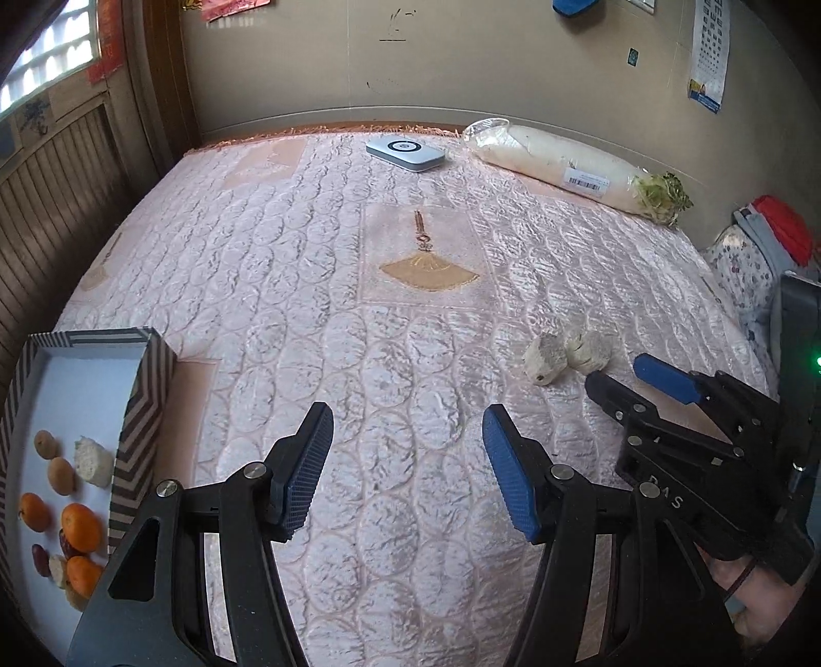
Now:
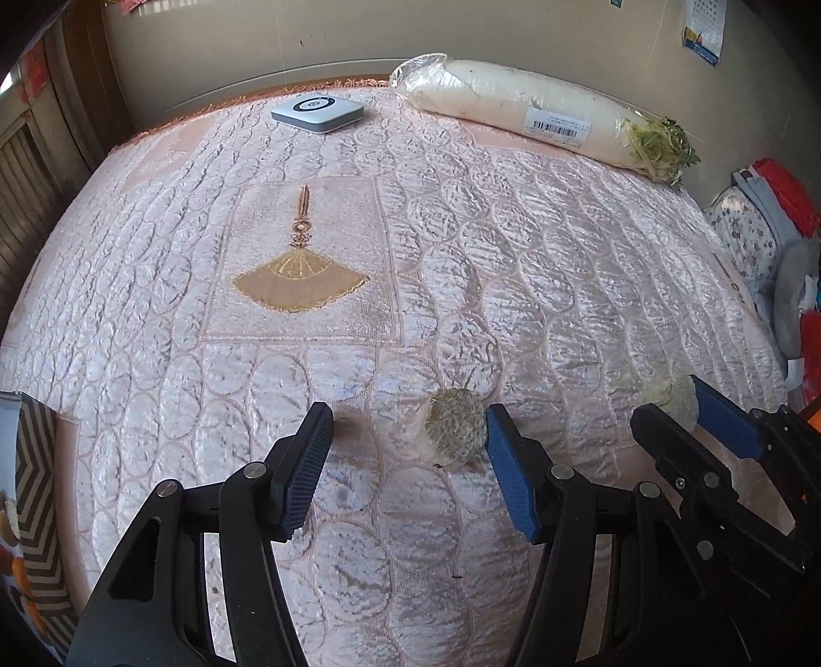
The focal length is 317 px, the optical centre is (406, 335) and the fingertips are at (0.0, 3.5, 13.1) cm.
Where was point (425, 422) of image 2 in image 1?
[537, 348]
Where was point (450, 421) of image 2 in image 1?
[549, 350]
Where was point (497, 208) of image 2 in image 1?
[549, 240]
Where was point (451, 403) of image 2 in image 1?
[548, 340]
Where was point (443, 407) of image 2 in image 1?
[545, 342]
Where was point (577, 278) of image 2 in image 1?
[601, 286]
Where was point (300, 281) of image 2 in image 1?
[433, 272]
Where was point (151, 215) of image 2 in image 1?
[273, 211]
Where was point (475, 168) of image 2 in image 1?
[531, 211]
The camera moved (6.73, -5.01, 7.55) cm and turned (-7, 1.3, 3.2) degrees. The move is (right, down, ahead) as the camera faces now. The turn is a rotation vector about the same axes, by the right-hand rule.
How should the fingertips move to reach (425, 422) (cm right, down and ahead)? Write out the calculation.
Same point in image 1: (537, 348)
Lens distortion: small
Corrected for the turn = (537, 348) rotated by (7, -1.3, -3.2) degrees = (529, 302)
Disparity in y = 302 - 422 = -120 px
Pixels from centre = 302 - 335 = -33 px
Depth = (focal length * move down - pixels from centre * move ahead) / disparity = (317 * (-5.01) - (-33) * 7.55) / (-120) = (-1588.17 - (-249.15)) / (-120) = -1339.02 / (-120) = 11.2 cm
Right of the camera = (x - centre x) * depth / focal length = (425 - 406) * 11.2 / 317 = 0.7 cm
Down from the camera = (y - centre y) * depth / focal length = (422 - 335) * 11.2 / 317 = 3.1 cm
Offset = (right, down, depth) - fingertips = (0.7, 3.1, 11.2) - (0.0, 3.5, 13.1) = (0.7, -0.4, -1.9) cm
Between the fingers? yes
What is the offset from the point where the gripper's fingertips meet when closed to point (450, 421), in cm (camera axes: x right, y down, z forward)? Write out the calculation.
Same point in image 1: (549, 350)
Lens distortion: small
Corrected for the turn = (549, 350) rotated by (7, -1.3, -3.2) degrees = (540, 304)
Disparity in y = 304 - 421 = -117 px
Pixels from centre = 304 - 335 = -31 px
Depth = (focal length * move down - pixels from centre * move ahead) / disparity = (317 * (-5.01) - (-31) * 7.55) / (-117) = (-1588.17 - (-234.05)) / (-117) = -1354.12 / (-117) = 11.6 cm
Right of the camera = (x - centre x) * depth / focal length = (450 - 406) * 11.6 / 317 = 1.6 cm
Down from the camera = (y - centre y) * depth / focal length = (421 - 335) * 11.6 / 317 = 3.1 cm
Offset = (right, down, depth) - fingertips = (1.6, 3.1, 11.6) - (0.0, 3.5, 13.1) = (1.6, -0.4, -1.5) cm
Between the fingers? yes
